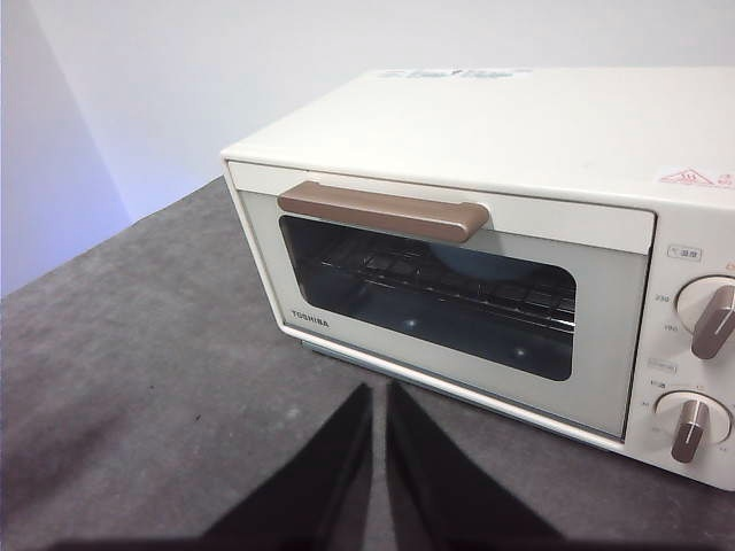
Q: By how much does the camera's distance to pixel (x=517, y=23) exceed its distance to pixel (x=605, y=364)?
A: 12.4 in
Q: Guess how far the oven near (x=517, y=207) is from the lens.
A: 10.5 in
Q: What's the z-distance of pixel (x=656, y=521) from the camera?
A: 12.2 in
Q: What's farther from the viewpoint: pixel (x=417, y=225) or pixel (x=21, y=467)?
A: pixel (x=21, y=467)
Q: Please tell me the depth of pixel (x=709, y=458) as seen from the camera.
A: 11.2 in
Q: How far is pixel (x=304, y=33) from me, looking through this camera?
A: 29.0 in
